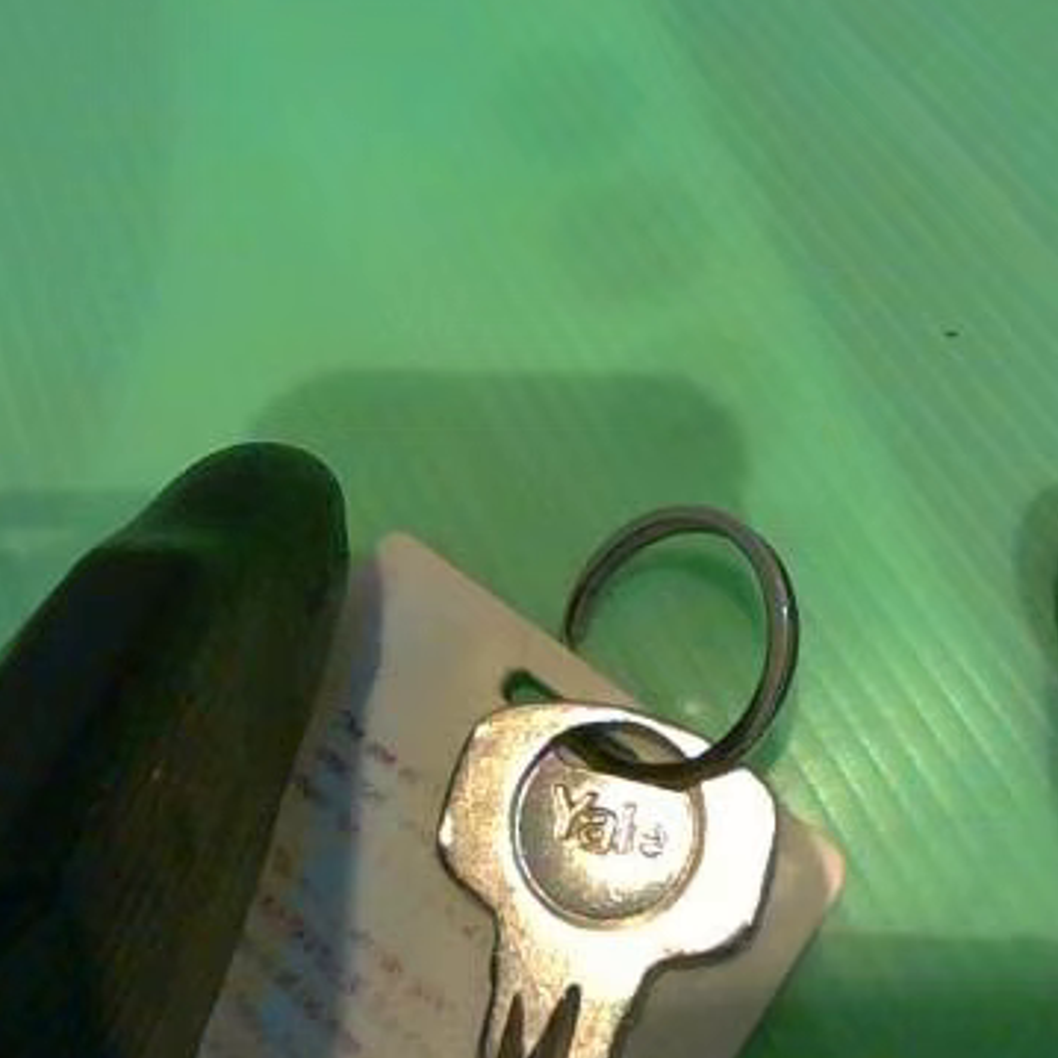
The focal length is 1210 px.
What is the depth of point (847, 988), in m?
0.09
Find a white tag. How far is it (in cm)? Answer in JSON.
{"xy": [355, 997], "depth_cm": 8.9}
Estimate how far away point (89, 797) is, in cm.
6.0
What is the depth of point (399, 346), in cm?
12.2
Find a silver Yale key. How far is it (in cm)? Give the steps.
Location: (611, 879)
Edges: (490, 907), (758, 907)
Apparent size = 758 - 490 = 268 px
True size: about 2.0 cm
Distance = focal length * true size / apparent size = 1210 * 2.0 / 268 = 9.0 cm
